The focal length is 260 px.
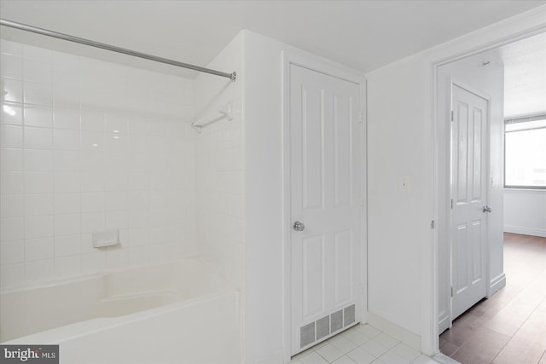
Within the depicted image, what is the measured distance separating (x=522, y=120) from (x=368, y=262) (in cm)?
519

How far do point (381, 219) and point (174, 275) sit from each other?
6.11 ft

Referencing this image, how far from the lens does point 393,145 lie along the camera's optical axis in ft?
6.89

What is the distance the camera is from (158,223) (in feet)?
7.53

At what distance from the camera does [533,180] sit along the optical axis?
503 centimetres

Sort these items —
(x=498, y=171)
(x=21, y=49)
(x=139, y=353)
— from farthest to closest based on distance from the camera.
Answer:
(x=498, y=171)
(x=21, y=49)
(x=139, y=353)

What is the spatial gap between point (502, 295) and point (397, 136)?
2.16m

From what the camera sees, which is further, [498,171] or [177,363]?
[498,171]

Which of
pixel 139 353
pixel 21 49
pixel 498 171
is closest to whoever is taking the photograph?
pixel 139 353

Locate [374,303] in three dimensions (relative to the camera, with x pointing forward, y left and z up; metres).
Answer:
(2.25, -0.87, -1.04)

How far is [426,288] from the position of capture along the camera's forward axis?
1.89m

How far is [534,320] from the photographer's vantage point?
88.7 inches

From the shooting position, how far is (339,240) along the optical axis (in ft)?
6.92

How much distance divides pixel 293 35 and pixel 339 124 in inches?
29.6

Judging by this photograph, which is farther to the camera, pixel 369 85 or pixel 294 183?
pixel 369 85

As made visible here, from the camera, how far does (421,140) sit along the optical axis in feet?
6.28

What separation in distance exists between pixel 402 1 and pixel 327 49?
59 cm

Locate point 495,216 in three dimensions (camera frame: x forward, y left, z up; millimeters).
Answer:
(2805, -2372, -373)

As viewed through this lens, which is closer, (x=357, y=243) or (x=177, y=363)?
(x=177, y=363)

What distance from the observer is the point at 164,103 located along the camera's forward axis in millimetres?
2328

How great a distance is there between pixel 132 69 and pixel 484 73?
322 centimetres

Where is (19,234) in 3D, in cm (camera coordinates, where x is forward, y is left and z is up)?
(179, 173, -35)

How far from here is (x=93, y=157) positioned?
2033 mm
